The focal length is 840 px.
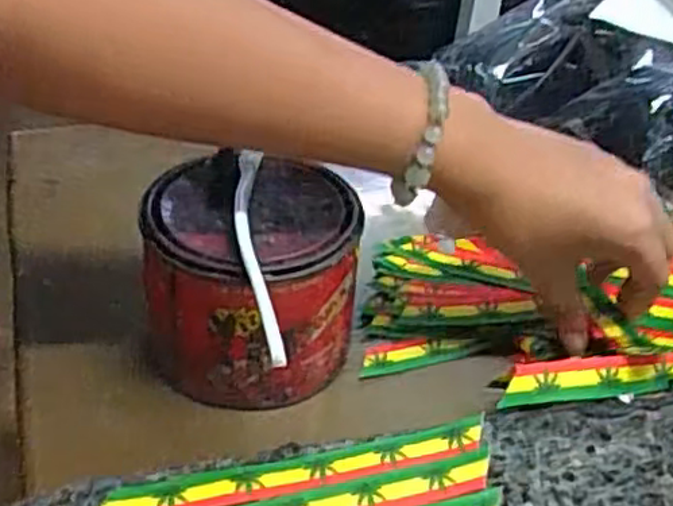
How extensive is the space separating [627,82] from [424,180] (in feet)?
0.61

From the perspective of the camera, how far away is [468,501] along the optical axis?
35.9cm

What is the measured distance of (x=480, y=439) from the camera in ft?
1.27

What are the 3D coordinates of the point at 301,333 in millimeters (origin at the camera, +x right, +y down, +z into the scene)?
(-16, 38, 389)

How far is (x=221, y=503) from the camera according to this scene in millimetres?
351

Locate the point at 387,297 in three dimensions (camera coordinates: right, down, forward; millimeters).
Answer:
(29, 25, 476)

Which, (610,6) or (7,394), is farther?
(7,394)

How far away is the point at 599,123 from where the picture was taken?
480 mm

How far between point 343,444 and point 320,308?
0.06 metres

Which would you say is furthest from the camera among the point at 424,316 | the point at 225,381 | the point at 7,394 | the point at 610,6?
the point at 7,394

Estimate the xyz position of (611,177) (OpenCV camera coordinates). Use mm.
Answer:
(127, -35, 385)

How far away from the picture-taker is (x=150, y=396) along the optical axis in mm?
422

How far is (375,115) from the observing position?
13.65 inches

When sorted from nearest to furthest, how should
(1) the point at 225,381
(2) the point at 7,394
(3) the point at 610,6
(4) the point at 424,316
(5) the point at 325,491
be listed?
(5) the point at 325,491, (1) the point at 225,381, (4) the point at 424,316, (3) the point at 610,6, (2) the point at 7,394

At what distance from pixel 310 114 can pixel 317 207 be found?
0.259 feet

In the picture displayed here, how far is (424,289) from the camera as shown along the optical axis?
48.3 centimetres

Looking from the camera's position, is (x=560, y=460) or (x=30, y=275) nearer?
(x=560, y=460)

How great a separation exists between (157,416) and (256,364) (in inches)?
2.49

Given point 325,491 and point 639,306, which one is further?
point 639,306

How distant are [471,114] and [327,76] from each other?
7.1 centimetres

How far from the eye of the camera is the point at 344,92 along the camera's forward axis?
0.34m

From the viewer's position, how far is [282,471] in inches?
14.37

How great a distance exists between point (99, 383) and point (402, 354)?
159mm
